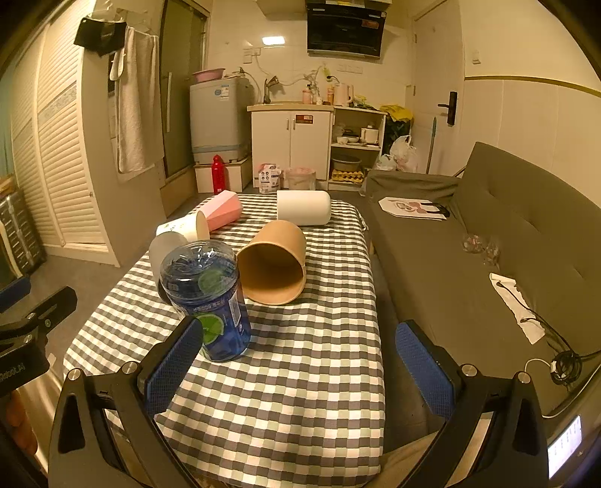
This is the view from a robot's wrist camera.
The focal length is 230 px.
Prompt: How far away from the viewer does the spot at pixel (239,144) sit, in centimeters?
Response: 184.2

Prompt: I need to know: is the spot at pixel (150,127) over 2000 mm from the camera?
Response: no

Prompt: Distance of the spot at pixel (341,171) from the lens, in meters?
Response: 2.065

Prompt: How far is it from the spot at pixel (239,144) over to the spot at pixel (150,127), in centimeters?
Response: 86.5

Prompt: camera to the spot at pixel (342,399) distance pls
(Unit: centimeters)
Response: 17.9

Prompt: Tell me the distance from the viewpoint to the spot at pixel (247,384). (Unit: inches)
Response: 7.6

